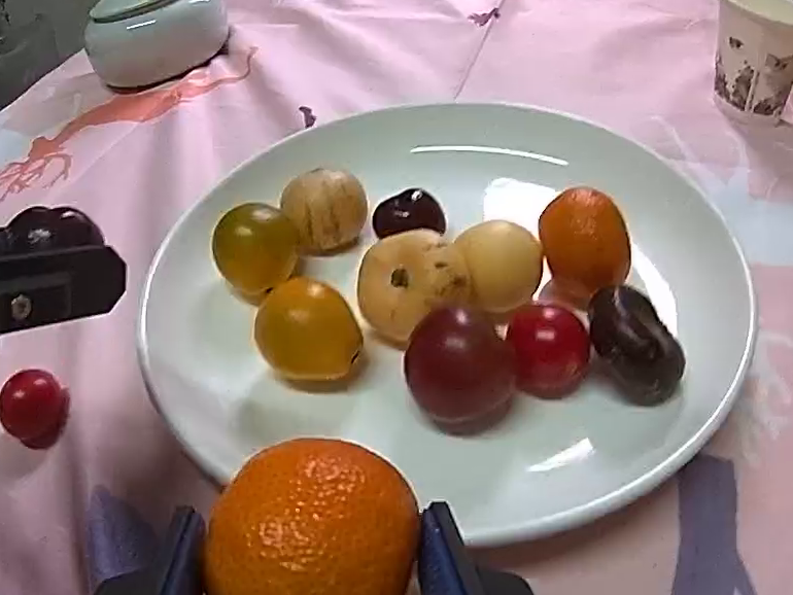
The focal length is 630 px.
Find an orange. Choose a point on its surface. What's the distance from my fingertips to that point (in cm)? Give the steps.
Where the fingertips would meet: at (321, 537), depth ≈ 12.9 cm
Orange: at (310, 541), depth ≈ 10.4 cm
Forward = object depth - fingertip depth = 10.4 - 12.9 = -2.5 cm
Right of the fingertips ≈ -0.2 cm
Down from the fingertips ≈ -0.6 cm
Straight-line distance = sqrt(forward^2 + right^2 + down^2) = sqrt((-2.5)^2 + (-0.2)^2 + (-0.6)^2) = 2.6 cm
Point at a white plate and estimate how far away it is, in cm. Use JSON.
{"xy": [561, 462], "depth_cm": 20.6}
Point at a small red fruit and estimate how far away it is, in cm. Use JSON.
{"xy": [544, 337], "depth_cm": 21.3}
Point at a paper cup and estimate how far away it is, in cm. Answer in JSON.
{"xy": [767, 30], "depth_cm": 26.9}
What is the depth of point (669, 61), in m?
0.39
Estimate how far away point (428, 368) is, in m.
0.21
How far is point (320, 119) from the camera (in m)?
0.40
